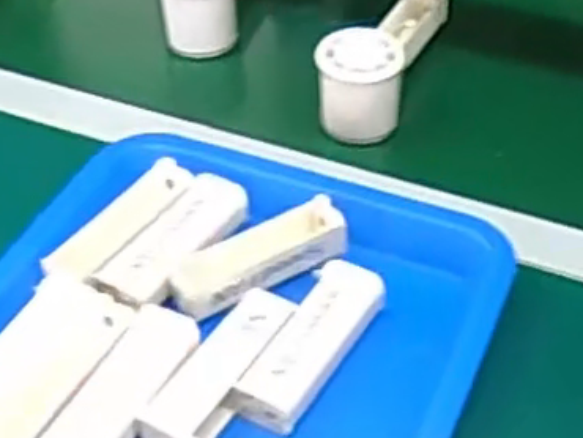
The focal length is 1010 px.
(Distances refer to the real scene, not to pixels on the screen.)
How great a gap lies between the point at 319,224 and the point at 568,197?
401 mm

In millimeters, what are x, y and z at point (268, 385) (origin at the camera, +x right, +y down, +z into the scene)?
(-11, 84, 507)

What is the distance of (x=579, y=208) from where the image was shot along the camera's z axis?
90.5 centimetres

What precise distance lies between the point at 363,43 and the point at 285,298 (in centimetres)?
21.3

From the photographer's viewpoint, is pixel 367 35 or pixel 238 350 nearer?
pixel 238 350

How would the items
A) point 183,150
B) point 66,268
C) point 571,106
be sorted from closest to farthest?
point 66,268 < point 183,150 < point 571,106

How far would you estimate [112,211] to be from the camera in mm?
598

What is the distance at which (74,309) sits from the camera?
546 mm

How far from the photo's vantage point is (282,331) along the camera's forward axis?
1.742 ft

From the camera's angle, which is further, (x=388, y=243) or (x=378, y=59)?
(x=378, y=59)

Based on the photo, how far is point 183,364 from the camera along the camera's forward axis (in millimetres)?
523

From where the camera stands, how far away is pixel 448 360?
0.51 meters

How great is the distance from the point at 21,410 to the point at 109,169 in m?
0.18

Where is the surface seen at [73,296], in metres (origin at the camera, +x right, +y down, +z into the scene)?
(-0.118, 0.043, 0.553)

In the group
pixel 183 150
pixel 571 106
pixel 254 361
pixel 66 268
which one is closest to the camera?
pixel 254 361

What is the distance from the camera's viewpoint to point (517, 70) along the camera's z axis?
2.882 feet

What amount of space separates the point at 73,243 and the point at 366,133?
0.730 ft

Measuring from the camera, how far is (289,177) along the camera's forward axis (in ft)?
2.07

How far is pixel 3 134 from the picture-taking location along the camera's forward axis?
72.7 centimetres

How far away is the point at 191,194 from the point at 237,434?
16.4 centimetres

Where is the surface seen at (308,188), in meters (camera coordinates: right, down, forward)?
(0.010, -0.019, 0.625)

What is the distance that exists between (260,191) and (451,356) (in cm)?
17.4
